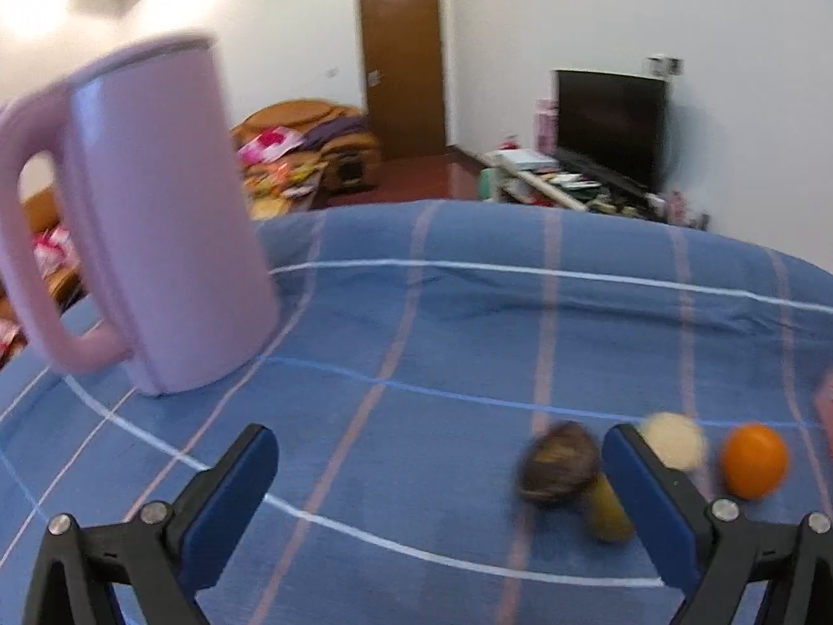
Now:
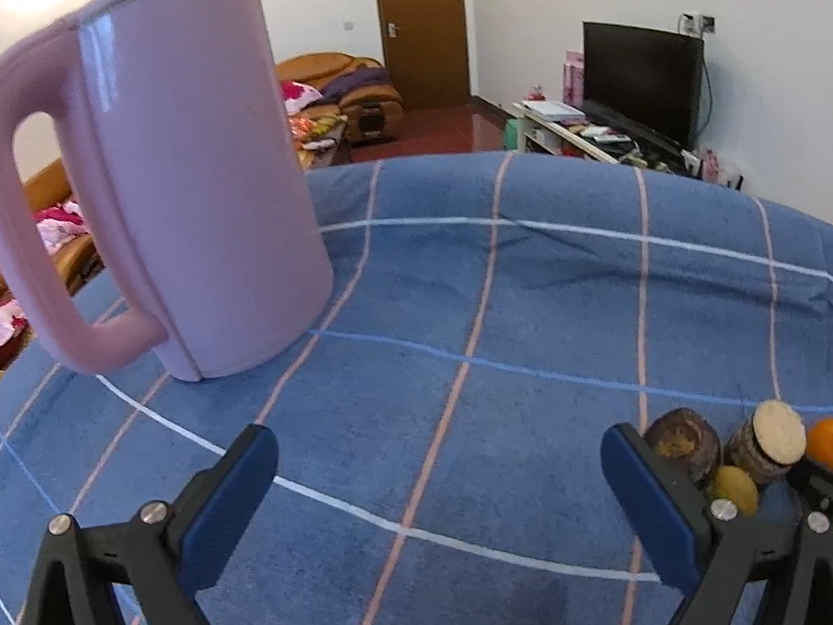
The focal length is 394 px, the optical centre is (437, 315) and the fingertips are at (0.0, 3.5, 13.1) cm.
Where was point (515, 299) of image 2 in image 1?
[430, 329]
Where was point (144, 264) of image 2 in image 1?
[119, 290]
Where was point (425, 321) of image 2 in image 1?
[349, 348]
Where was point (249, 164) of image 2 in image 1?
[204, 214]
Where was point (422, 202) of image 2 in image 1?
[356, 246]
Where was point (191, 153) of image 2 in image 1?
[159, 203]
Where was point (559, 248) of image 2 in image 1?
[474, 284]
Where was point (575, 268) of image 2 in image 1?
[488, 301]
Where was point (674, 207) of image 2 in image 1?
[586, 242]
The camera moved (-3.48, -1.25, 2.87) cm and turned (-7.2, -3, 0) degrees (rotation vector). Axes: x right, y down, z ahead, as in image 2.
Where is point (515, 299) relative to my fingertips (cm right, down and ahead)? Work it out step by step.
In image 1: (430, 329)
Lens distortion: small
Without the rotation = (430, 329) rotated by (7.2, 3, 0) degrees = (451, 279)
Shift in x = 451 − 515 = -64 px
Pixels from centre = 451 − 437 = 14 px
Depth = (focal length × move right − pixels from centre × move ahead) / shift = (394 × (-3.48) − 14 × 2.87) / (-64) = (-1371.12 − 40.18) / (-64) = -1411.3 / (-64) = 22.1 cm
Right of the camera = (x − centre x) × depth / focal length = (515 − 437) × 22.1 / 394 = 4.4 cm
Down from the camera = (y − centre y) × depth / focal length = (299 − 315) × 22.1 / 394 = -0.9 cm
From the fingertips = (right, down, depth) − fingertips = (4.4, -0.9, 22.1) − (0.0, 3.5, 13.1) = (4.4, -4.4, 9.0) cm
Is that point where the fingertips would close? no
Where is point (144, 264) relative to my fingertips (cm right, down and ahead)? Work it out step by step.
In image 1: (119, 290)
Lens distortion: too large to triangulate
Estimated depth ≈ 14.8 cm
Right of the camera ≈ -14.0 cm
Down from the camera ≈ -2.4 cm
From the fingertips = (right, down, depth) − fingertips = (-14.0, -2.4, 14.8) − (0.0, 3.5, 13.1) = (-14.0, -5.9, 1.7) cm
Is that point where the fingertips would close? no
